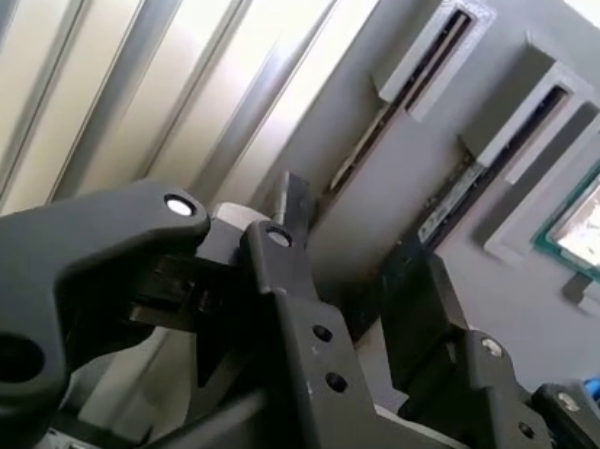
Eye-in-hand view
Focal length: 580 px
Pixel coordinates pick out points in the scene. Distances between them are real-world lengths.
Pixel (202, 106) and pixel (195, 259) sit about 94 mm from each other.
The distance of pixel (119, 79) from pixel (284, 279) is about 115 mm.
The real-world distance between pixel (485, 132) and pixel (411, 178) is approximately 32 mm.
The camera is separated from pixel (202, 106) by 193 mm.
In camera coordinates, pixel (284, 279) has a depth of 105 mm.
